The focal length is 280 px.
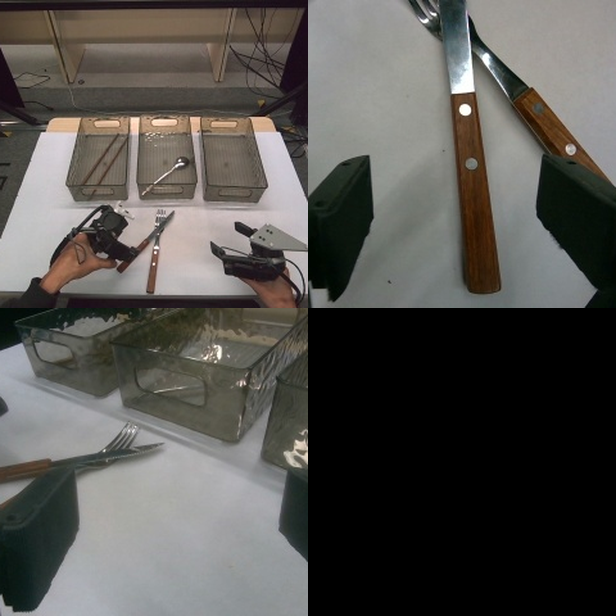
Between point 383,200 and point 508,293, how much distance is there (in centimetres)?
8.0

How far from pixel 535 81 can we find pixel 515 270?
0.343 ft

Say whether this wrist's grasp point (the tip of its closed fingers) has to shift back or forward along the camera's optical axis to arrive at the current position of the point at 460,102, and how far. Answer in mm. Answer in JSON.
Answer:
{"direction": "forward", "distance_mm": 29}

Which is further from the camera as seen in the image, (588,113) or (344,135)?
(588,113)

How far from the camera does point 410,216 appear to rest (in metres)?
0.141

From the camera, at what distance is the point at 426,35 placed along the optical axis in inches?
6.13

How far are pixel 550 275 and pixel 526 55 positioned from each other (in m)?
0.122

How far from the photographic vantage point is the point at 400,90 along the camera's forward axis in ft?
0.487

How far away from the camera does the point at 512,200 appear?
0.500ft

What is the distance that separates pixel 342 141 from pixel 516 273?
0.373 ft

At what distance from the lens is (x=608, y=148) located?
0.552ft

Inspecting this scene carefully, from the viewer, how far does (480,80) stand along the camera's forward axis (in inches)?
6.23

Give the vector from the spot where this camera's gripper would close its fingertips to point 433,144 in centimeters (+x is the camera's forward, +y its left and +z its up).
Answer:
(3.4, 1.3, 1.3)

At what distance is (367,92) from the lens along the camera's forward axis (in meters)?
0.145

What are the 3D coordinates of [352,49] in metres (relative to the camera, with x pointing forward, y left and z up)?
(0.146, 0.060, 0.057)

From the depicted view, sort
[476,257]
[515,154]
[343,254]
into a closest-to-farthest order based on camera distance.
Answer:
[343,254], [476,257], [515,154]

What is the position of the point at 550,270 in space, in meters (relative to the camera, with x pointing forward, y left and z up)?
(0.152, -0.046, -0.061)

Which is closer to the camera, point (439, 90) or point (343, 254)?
point (343, 254)

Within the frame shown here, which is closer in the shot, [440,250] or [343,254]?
[343,254]

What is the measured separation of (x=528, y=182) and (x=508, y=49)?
77 mm

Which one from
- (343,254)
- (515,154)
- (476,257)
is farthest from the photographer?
(515,154)

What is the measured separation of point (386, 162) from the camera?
14.2cm

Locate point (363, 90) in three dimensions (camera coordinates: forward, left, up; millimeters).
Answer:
(144, 53, 34)

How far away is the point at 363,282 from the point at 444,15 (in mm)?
146

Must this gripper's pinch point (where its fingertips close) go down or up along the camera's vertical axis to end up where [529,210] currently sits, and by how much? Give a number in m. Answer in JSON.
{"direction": "down", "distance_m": 0.023}

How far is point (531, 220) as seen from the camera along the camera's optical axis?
15.3 centimetres

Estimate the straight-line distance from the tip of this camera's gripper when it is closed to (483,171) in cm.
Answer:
2.9
